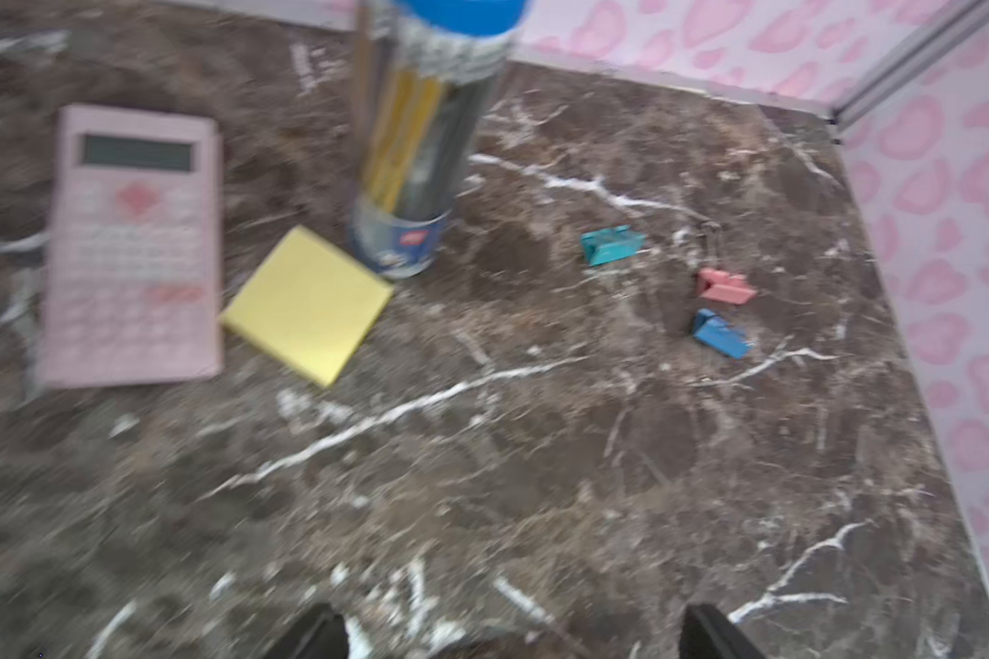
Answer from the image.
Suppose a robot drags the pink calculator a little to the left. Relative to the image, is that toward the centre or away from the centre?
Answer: Away from the centre
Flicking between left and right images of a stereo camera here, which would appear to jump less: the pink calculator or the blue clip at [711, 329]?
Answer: The blue clip
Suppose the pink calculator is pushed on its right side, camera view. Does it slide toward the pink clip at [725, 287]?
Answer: No
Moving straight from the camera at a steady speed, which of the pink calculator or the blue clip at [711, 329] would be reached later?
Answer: The blue clip
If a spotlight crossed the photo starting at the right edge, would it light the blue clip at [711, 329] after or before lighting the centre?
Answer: Before
